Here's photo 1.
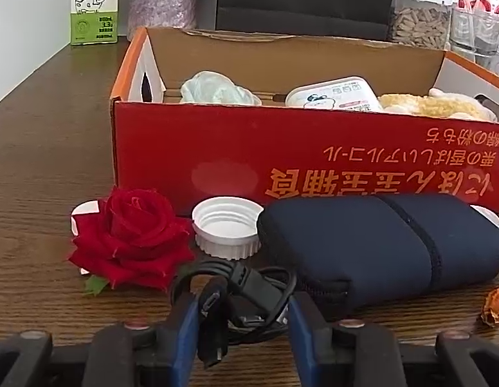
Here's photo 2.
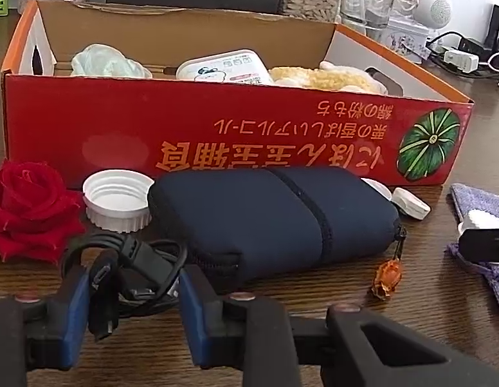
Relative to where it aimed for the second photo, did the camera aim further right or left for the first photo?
left
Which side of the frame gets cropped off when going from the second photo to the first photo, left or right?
right
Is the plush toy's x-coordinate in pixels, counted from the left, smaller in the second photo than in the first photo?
yes
